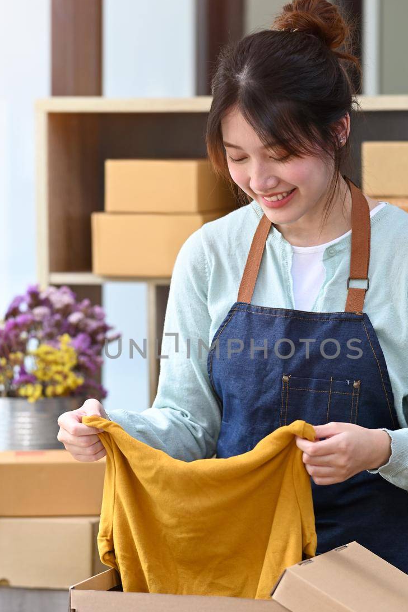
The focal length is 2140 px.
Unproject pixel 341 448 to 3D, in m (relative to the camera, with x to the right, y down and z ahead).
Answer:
(0.18, 0.19, 2.83)

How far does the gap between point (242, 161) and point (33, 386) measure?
202 centimetres

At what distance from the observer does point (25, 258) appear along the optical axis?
6785 millimetres

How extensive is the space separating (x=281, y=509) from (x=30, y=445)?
2.25 m

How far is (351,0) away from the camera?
8.48m

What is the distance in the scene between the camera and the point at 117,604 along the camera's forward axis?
8.42 ft

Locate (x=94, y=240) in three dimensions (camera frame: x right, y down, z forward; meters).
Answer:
(-0.30, -0.18, 5.93)

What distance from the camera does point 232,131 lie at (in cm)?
318

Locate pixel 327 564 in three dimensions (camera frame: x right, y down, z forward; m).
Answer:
(0.15, 0.32, 2.61)

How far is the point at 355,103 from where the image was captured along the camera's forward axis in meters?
3.45

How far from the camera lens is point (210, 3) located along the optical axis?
8360mm

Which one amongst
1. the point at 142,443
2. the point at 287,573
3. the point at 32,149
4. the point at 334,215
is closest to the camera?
the point at 287,573

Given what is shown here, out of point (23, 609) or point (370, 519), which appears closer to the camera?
point (370, 519)

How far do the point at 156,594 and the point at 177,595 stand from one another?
0.08 ft

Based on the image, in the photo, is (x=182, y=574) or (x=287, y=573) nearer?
(x=287, y=573)

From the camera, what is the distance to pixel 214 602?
8.29 ft

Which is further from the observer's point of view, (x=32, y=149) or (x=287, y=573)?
(x=32, y=149)

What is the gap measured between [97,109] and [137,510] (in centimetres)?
305

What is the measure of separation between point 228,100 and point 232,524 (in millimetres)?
639

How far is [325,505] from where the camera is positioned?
3.43 m

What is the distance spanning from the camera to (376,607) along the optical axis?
2509 millimetres

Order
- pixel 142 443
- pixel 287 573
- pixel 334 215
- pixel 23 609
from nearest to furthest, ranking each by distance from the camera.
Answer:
pixel 287 573 → pixel 142 443 → pixel 334 215 → pixel 23 609

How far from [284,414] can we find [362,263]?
28 cm
